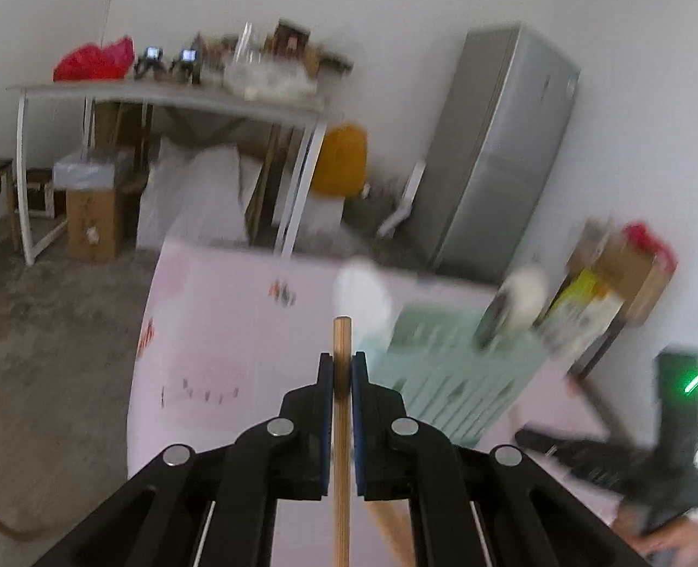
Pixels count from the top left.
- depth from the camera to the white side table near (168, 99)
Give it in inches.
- Around 28.9 inches.
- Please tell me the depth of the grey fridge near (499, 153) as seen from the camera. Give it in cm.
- Around 167.5 centimetres.
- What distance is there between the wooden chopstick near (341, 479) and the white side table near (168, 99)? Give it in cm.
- Around 99.7 centimetres.
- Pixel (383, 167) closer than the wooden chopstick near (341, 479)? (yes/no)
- No.
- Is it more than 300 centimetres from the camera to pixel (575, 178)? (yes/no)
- No.
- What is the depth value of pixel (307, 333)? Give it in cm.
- Around 41.8 centimetres.
